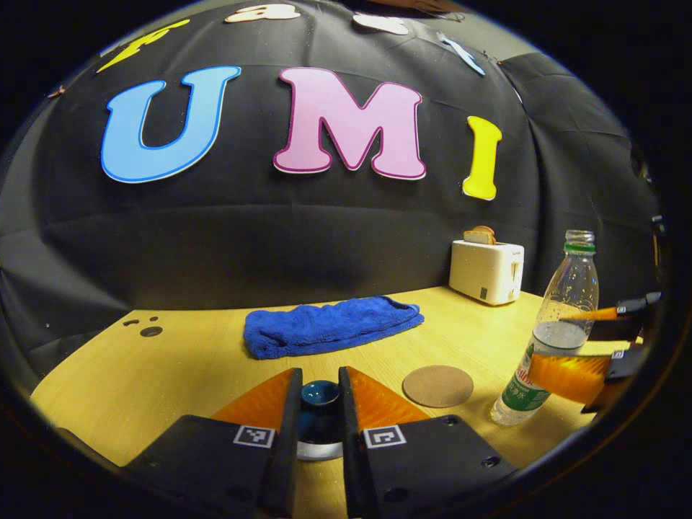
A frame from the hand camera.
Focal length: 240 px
[request] Range to the bare coaster? Use m. (Use "can't see it" if it's out of view.)
[reply] 0.244
